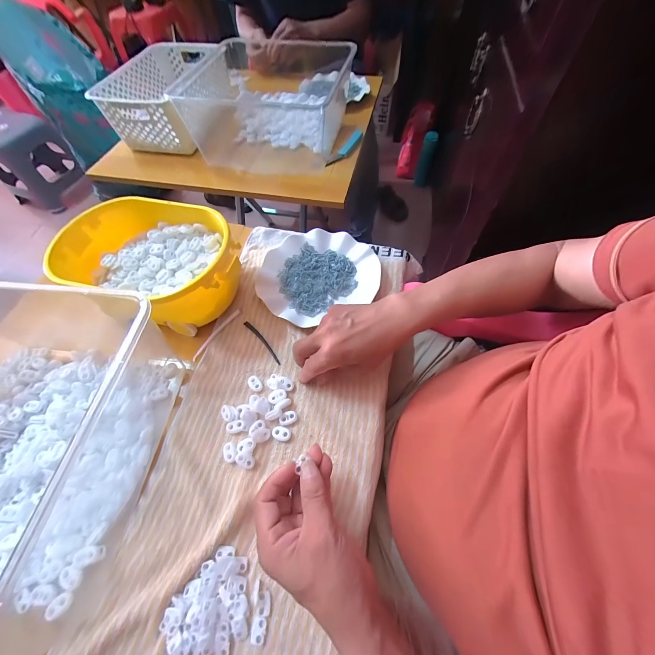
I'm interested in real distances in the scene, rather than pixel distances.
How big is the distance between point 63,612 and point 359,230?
4.075ft

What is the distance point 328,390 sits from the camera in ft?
1.199

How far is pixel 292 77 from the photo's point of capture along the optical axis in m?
0.854

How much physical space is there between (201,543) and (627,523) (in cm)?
33.9

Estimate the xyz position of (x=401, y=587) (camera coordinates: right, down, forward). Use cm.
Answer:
(7.5, 26.6, 29.0)

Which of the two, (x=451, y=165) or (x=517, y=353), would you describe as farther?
(x=451, y=165)

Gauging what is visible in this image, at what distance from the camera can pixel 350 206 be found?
1129mm

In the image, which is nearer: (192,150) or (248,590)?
(248,590)

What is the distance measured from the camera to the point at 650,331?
0.586ft

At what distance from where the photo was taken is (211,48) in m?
0.694

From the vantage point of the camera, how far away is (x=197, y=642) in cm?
25.1

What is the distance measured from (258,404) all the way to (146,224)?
12.83 inches

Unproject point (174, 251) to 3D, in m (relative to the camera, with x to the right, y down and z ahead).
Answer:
(-0.230, -0.114, 0.426)

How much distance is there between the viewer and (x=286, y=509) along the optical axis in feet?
0.887

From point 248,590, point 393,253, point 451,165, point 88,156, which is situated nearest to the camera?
point 248,590

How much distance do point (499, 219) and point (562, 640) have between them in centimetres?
47.4

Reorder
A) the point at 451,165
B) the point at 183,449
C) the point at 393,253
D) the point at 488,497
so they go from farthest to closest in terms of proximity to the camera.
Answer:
the point at 451,165 → the point at 393,253 → the point at 183,449 → the point at 488,497

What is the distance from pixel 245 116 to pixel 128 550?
32.27 inches

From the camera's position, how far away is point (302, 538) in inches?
8.94

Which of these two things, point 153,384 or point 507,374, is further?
point 153,384

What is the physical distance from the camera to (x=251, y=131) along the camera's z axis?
2.277ft

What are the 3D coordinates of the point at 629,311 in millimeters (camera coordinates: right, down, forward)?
(223, -12, 209)

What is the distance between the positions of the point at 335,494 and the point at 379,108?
5.987 ft
